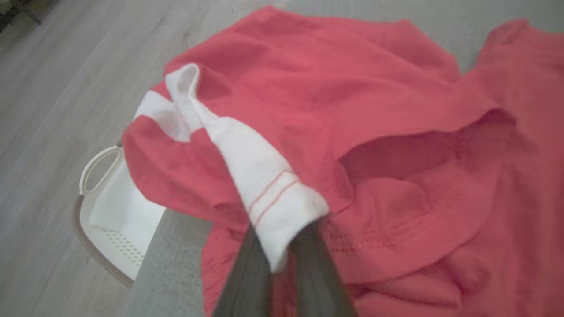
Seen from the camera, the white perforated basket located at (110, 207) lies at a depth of 0.440 m.
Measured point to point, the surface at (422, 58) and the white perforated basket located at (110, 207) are 0.563 m apart.
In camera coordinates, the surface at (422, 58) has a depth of 0.106 m.
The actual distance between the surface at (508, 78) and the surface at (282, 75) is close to 0.109 m.
